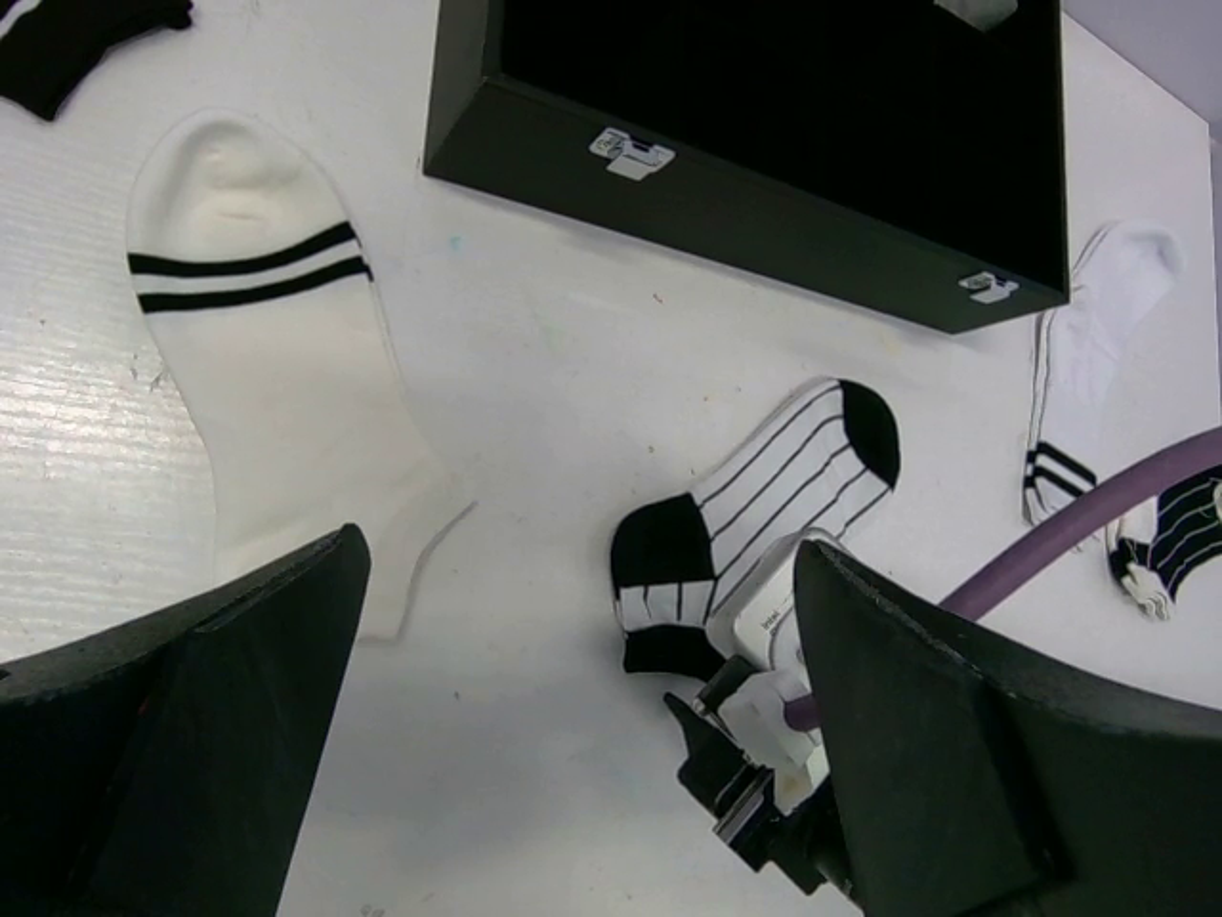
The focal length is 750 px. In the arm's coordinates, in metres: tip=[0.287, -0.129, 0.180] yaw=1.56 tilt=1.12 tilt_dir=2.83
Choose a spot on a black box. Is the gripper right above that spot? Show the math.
Black box: at (860, 151)
Going straight down, the gripper lands at: (372, 562)
Offset right in the picture ≈ 0.237 m
Offset up in the picture ≈ 0.227 m
Picture right, in the arm's axes = (cos(yaw), sin(yaw)) = (cos(1.56), sin(1.56)) = (0.011, 1.000)
Picture up, in the arm's axes = (-sin(yaw), cos(yaw)) = (-1.000, 0.011)
Move = offset right × picture right + offset up × picture up = 0.237 × (0.011, 1.000) + 0.227 × (-1.000, 0.011) = (-0.224, 0.239) m
Goal = tip + move = (0.287, -0.129) + (-0.224, 0.239) = (0.063, 0.110) m
Length of the move = √((-0.224)² + 0.239²) = 0.328 m
Lined up (within 0.02 m)? 0.328 ≥ 0.02, so no
